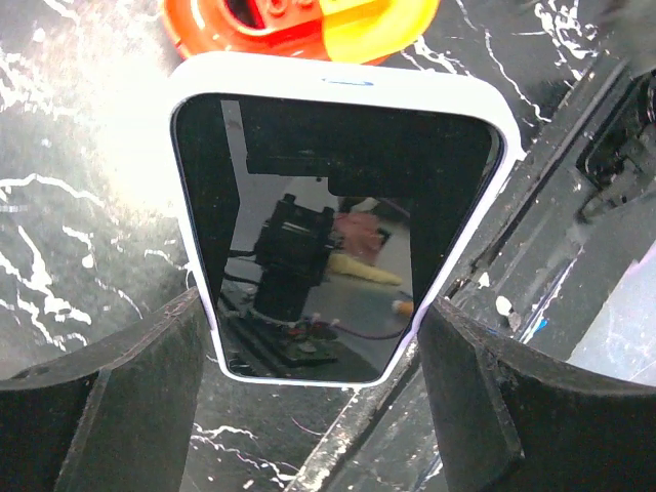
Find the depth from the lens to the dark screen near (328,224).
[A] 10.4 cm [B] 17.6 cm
A
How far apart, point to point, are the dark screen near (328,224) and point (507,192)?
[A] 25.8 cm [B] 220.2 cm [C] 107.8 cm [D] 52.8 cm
A
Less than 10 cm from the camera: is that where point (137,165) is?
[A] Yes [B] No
B
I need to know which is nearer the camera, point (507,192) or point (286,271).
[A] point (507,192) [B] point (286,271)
B
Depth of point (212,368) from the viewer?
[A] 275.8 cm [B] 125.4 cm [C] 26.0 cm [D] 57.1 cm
C
